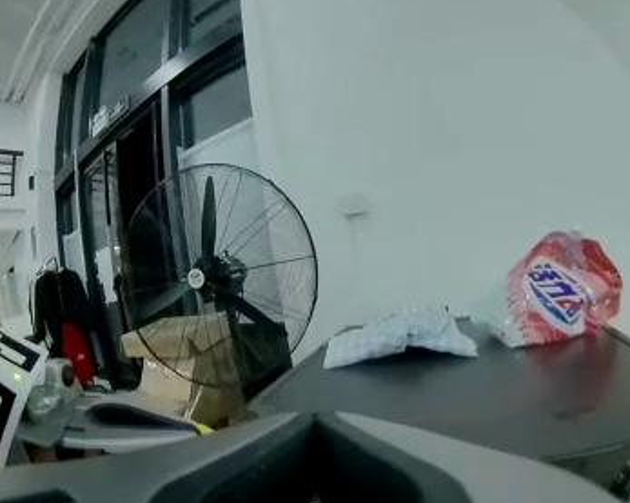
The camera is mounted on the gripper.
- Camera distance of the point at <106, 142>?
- That's 88.5 inches.
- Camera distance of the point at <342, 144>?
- That's 40.6 inches.
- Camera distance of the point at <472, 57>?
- That's 32.0 inches.
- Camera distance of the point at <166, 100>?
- That's 71.7 inches.
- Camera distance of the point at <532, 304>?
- That's 15.1 inches.
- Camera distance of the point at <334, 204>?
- That's 41.4 inches.
